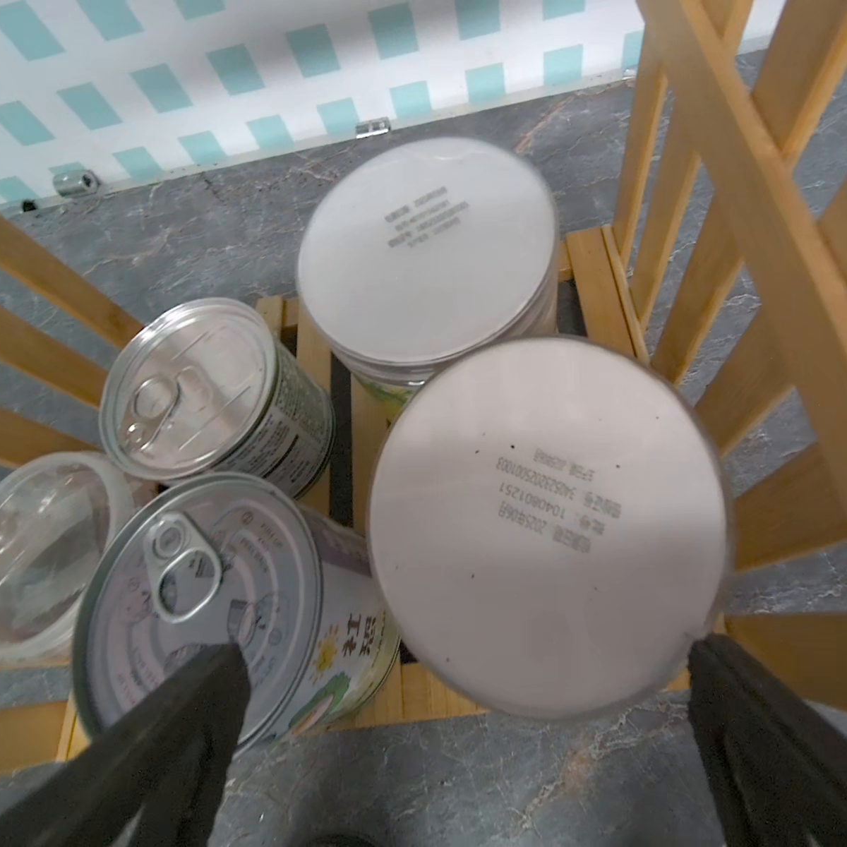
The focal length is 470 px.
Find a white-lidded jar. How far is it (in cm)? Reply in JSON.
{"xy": [553, 542], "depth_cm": 10.9}
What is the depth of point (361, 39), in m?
0.346
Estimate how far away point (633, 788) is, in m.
0.187
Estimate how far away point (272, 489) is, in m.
0.144
